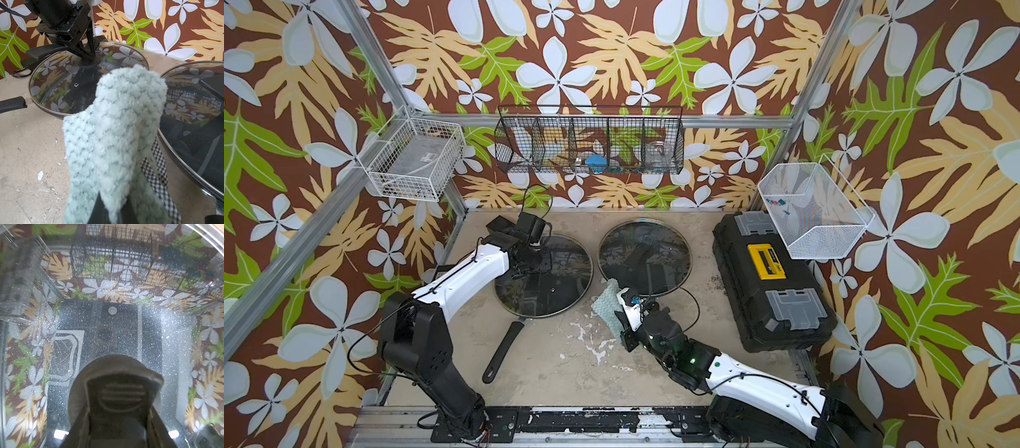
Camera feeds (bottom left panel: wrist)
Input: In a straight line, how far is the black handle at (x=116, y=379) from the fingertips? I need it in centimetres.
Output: 3.6 centimetres
